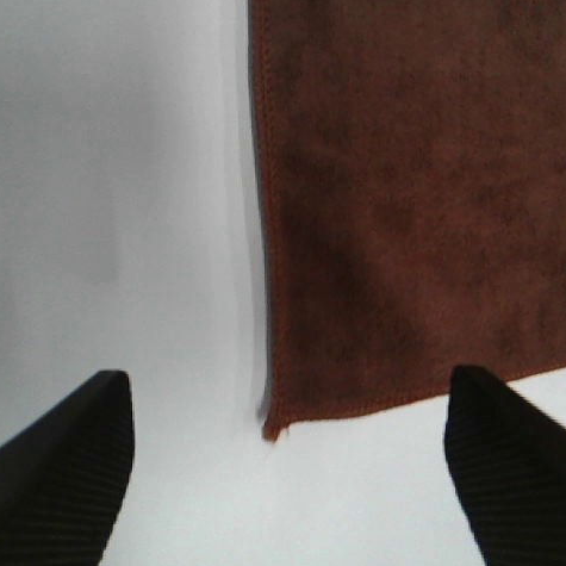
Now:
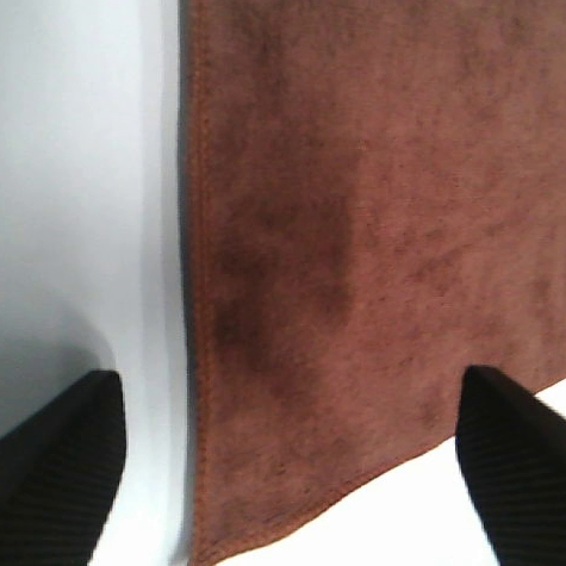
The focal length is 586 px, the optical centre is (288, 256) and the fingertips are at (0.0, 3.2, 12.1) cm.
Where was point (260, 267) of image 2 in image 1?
[318, 172]
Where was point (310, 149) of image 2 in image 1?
[357, 78]
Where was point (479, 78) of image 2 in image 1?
[524, 24]
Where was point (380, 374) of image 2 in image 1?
[445, 289]
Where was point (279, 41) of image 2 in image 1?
out of view
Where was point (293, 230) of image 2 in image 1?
[347, 144]
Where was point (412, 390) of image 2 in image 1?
[484, 312]
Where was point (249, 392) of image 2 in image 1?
[316, 275]
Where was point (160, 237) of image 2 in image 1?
[238, 138]
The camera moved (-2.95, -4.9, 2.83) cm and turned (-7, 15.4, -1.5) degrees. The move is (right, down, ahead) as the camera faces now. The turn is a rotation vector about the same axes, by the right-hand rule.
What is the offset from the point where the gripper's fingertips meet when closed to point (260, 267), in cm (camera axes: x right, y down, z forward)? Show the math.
Same point in image 1: (318, 172)
Lens distortion: small
Corrected for the turn = (318, 172) rotated by (7, -15.4, 1.5) degrees = (160, 93)
Parallax in y = 93 − 267 = -174 px
Pixels from centre = 93 − 256 = -163 px
Depth = (focal length × move down − pixels from centre × move ahead) ÷ parallax = (586 × (-4.9) − (-163) × 2.83) ÷ (-174) = (-2871.4 − (-461.29)) ÷ (-174) = -2410.11 ÷ (-174) = 13.9 cm
Right of the camera = (x − centre x) × depth ÷ focal length = (260 − 288) × 13.9 ÷ 586 = -0.7 cm
Down from the camera = (y − centre y) × depth ÷ focal length = (267 − 256) × 13.9 ÷ 586 = 0.3 cm
Offset = (right, down, depth) − fingertips = (-0.7, 0.3, 13.9) − (0.0, 3.2, 12.1) = (-0.7, -2.9, 1.8) cm
If I closed now, would that point be between the fingertips? no
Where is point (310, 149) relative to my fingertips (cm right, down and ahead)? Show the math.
Same point in image 1: (357, 78)
Lens distortion: small
Corrected for the turn = (357, 78) rotated by (7, -15.4, 1.5) degrees = (204, -5)
Parallax in y = -5 − 149 = -154 px
Pixels from centre = -5 − 256 = -261 px
Depth = (focal length × move down − pixels from centre × move ahead) ÷ parallax = (586 × (-4.9) − (-261) × 2.83) ÷ (-154) = (-2871.4 − (-738.63)) ÷ (-154) = -2132.77 ÷ (-154) = 13.8 cm
Right of the camera = (x − centre x) × depth ÷ focal length = (310 − 288) × 13.8 ÷ 586 = 0.5 cm
Down from the camera = (y − centre y) × depth ÷ focal length = (149 − 256) × 13.8 ÷ 586 = -2.5 cm
Offset = (right, down, depth) − fingertips = (0.5, -2.5, 13.8) − (0.0, 3.2, 12.1) = (0.5, -5.7, 1.7) cm
If I closed now, would that point be between the fingertips? no
